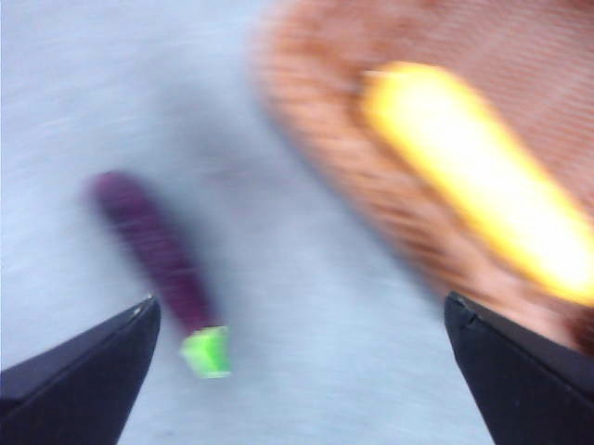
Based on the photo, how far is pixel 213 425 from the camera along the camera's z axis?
29.6cm

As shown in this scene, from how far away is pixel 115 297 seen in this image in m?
0.322

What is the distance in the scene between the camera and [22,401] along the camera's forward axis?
0.181ft

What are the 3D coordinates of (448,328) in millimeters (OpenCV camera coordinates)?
(39, 28, 113)

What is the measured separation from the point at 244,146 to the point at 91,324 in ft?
0.603

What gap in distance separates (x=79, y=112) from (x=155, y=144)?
0.077m

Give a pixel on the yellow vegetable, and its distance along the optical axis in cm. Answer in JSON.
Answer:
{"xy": [474, 195], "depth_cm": 29.2}

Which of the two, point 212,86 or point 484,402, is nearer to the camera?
point 484,402

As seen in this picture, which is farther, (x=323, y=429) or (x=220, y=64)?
(x=220, y=64)

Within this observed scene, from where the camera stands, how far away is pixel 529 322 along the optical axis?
279 millimetres

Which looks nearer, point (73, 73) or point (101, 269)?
point (101, 269)

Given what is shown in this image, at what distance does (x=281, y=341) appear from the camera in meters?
0.315

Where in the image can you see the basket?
(316,139)

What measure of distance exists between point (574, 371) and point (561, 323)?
25.7cm

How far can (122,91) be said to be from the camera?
38.3 centimetres

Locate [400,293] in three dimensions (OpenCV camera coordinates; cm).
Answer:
(7.5, 5.5, 32.6)

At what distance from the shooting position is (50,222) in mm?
342

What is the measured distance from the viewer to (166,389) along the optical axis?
0.273 feet

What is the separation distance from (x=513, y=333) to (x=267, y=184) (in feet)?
0.921
